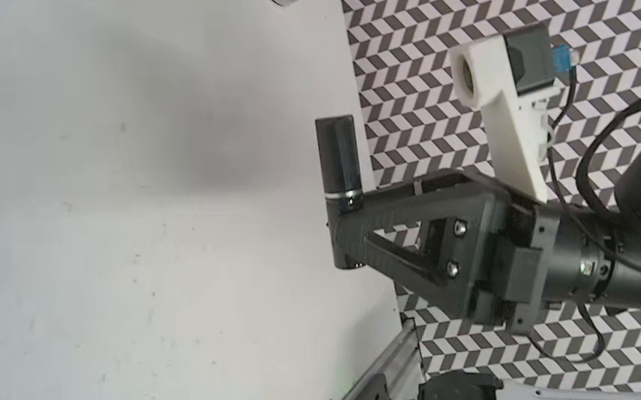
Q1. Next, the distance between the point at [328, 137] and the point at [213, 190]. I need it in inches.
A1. Roughly 6.2in

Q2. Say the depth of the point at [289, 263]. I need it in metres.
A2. Roughly 0.487m

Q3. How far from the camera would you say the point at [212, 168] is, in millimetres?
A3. Roughly 401mm

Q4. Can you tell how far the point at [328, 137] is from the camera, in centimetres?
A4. Roughly 26.6cm

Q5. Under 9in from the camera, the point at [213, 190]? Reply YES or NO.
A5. NO

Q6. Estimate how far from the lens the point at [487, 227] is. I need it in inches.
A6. Roughly 9.7in

